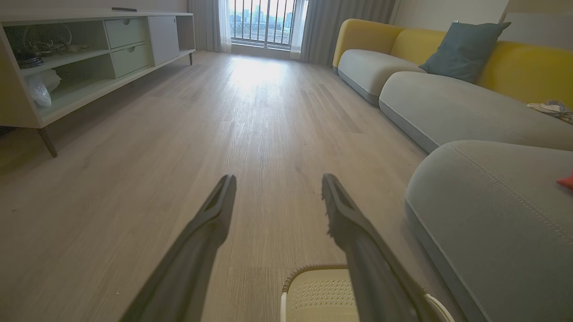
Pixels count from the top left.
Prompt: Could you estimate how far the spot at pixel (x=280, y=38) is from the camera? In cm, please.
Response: 337.1cm

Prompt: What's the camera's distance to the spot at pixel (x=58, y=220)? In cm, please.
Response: 61.8cm

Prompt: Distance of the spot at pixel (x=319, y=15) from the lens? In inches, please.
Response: 122.9in

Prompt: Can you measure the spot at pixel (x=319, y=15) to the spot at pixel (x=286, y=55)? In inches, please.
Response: 28.4in

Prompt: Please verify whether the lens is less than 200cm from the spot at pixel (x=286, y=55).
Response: Nope

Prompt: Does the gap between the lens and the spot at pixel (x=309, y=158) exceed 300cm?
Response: Nope

